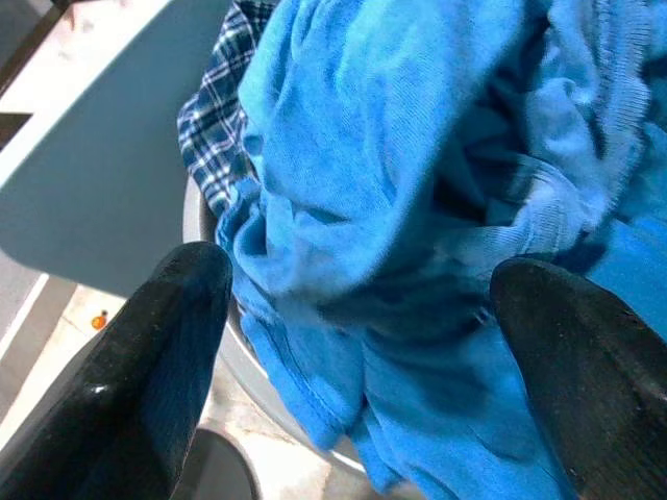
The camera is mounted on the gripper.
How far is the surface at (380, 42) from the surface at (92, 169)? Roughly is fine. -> Approximately 22 cm.
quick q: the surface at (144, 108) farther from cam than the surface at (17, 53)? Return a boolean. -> False
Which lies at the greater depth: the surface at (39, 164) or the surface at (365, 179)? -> The surface at (39, 164).
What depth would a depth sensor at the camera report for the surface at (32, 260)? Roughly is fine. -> Approximately 26 cm.
